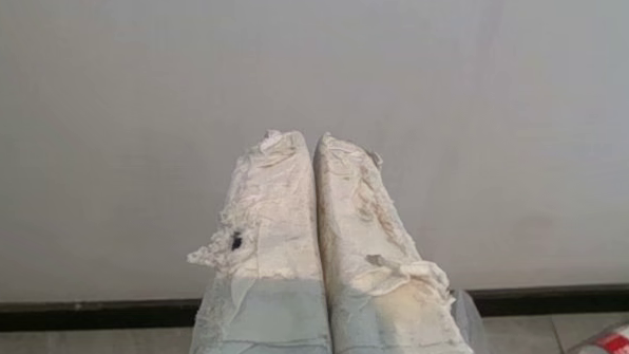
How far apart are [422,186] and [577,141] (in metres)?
0.15

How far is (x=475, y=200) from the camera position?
0.73 m

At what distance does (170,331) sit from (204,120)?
0.32 metres

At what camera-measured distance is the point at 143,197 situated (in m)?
0.68

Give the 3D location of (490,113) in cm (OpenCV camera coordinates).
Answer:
(15.9, -5.8, 64.4)

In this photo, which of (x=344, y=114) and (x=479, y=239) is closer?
(x=344, y=114)

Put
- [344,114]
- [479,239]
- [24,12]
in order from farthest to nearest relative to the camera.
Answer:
[479,239] > [344,114] > [24,12]

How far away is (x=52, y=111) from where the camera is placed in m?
0.60

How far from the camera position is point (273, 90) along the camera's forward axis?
0.60 m

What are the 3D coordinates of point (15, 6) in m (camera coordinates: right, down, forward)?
(-0.235, -0.134, 0.520)

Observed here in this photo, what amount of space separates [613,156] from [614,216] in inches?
3.79

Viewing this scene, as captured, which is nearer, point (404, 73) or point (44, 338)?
point (404, 73)

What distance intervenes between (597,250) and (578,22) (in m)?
0.33

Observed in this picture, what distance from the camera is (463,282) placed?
0.83 m

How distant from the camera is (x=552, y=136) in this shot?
67.2 centimetres

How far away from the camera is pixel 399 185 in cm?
70.3

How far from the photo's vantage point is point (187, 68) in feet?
1.89

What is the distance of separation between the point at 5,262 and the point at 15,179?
143mm

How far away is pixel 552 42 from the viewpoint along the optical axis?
59.4 centimetres

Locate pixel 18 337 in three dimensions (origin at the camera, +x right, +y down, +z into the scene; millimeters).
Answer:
(-365, 197, 805)

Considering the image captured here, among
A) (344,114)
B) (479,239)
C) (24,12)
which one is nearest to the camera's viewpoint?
(24,12)

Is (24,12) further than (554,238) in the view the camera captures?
No

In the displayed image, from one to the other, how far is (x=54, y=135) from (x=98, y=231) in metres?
0.14
